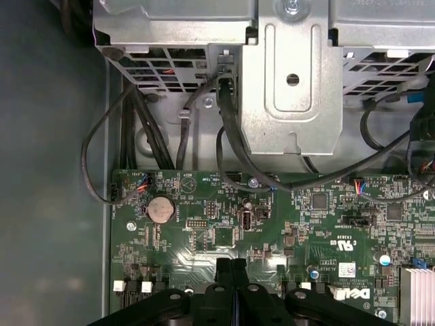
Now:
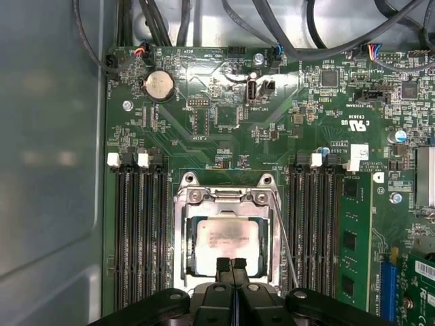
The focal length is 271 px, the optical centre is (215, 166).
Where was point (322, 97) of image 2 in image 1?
[313, 219]
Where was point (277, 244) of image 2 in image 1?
out of view
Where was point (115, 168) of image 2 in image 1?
[120, 292]
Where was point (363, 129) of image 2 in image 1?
[351, 248]
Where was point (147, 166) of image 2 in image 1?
[149, 291]
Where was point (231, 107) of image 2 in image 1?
[227, 228]
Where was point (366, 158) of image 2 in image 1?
[353, 276]
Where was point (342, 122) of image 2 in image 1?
[331, 242]
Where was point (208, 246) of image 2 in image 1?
out of view
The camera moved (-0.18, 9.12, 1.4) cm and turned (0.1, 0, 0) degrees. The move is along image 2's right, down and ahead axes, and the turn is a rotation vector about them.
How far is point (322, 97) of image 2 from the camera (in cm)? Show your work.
In image 1: (313, 219)
Lens distortion: small
Without the rotation = (313, 219) rotated by (-0.1, 0, 0) degrees = (313, 219)
Shift in y = 219 - 97 = 122 px
Pixels from centre = 219 - 166 = 53 px
Depth = (focal length * move down - pixels from centre * move ahead) / shift = (271 * 9.12 - 53 * 1.4) / 122 = (2471.52 - 74.2) / 122 = 2397.32 / 122 = 19.7 cm
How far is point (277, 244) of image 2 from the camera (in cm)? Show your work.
In image 1: out of view, so can't triangulate
Depth by eye ~ 19.1 cm
